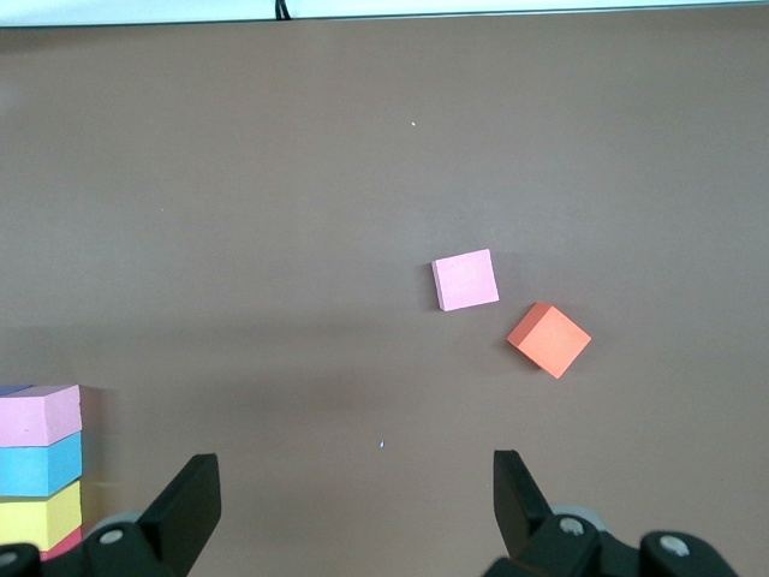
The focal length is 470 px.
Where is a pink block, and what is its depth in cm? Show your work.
Location: (465, 283)
Endpoints: (436, 286), (493, 274)
Size in the image = √((493 − 436)² + (286 − 274)²) = 58 px
Physical size ≈ 6.5 cm
Depth = focal length × physical size ÷ size in the image = 470 × 6.5 ÷ 58 = 52.7 cm
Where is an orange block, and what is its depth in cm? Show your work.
Location: (548, 337)
Endpoints: (524, 318), (573, 358)
Size in the image = √((573 − 524)² + (358 − 318)²) = 63 px
Physical size ≈ 7.2 cm
Depth = focal length × physical size ÷ size in the image = 470 × 7.2 ÷ 63 = 53.7 cm
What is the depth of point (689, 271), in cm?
57.8
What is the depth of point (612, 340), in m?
0.585
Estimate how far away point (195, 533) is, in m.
0.130
